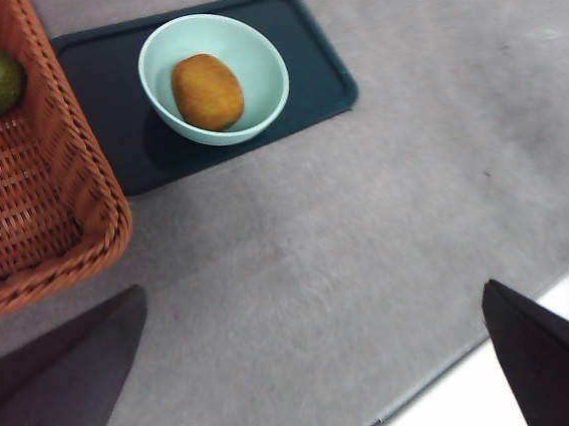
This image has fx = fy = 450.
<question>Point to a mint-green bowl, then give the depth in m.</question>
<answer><261, 56>, 0.42 metres</answer>
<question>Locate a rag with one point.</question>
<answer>Not visible.</answer>
